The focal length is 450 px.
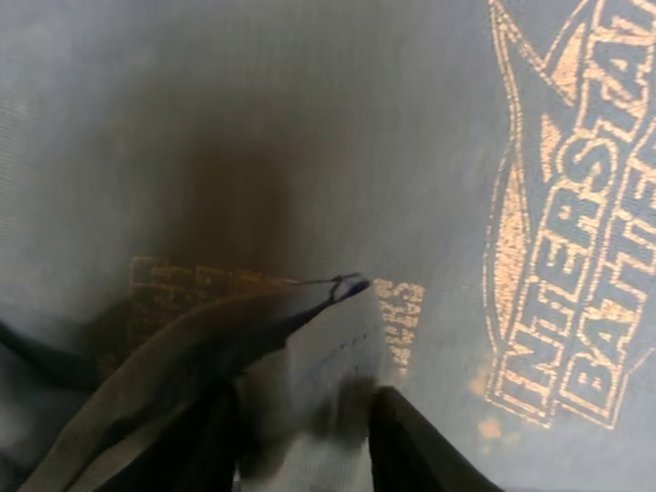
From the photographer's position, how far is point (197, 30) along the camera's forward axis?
0.088 metres

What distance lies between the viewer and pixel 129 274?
0.103 metres

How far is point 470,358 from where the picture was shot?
0.355 feet

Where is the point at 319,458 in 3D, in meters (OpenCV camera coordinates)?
(-0.002, 0.048, 0.099)

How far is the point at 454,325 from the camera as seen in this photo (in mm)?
106

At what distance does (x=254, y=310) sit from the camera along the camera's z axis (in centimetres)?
10.3

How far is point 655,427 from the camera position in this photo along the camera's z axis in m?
0.114

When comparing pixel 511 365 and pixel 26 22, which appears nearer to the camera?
pixel 26 22

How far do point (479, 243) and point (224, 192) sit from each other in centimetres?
5.8

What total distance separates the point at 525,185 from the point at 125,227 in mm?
91

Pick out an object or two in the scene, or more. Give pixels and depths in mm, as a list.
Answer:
- blue cloth (306, 342): 99 mm
- printed logo (593, 219): 102 mm

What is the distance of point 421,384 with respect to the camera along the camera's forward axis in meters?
0.110

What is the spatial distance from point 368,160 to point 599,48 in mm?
53

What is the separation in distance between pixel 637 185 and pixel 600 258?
0.018 metres

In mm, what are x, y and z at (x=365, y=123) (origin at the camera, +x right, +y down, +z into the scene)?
(8, -26, 95)

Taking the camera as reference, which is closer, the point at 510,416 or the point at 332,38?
the point at 332,38

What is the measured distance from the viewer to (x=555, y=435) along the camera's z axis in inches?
4.47
